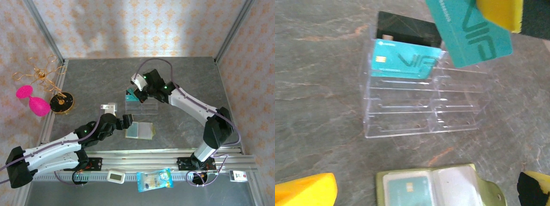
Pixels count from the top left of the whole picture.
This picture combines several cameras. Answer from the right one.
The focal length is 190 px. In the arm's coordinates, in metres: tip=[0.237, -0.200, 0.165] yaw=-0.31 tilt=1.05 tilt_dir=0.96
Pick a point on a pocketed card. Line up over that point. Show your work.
Pocketed card: pixel (409, 202)
Where the gripper would land: (367, 203)
Offset right in the image ≈ 0.048 m
Offset up in the image ≈ 0.002 m
Image right, in the arm's axes = (cos(yaw), sin(yaw)) = (cos(-0.31), sin(-0.31)) = (0.952, -0.305)
Image up, in the arm's axes = (-sin(yaw), cos(yaw)) = (0.305, 0.952)
Move = offset right · image right + offset up · image up = 0.048 · (0.952, -0.305) + 0.002 · (0.305, 0.952) = (0.046, -0.013) m
Goal = tip + move = (0.237, -0.200) + (0.046, -0.013) = (0.283, -0.213) m
Distance to move = √(0.046² + (-0.013)²) = 0.048 m
Lined up to begin with (within 0.02 m)? 0.048 ≥ 0.02, so no
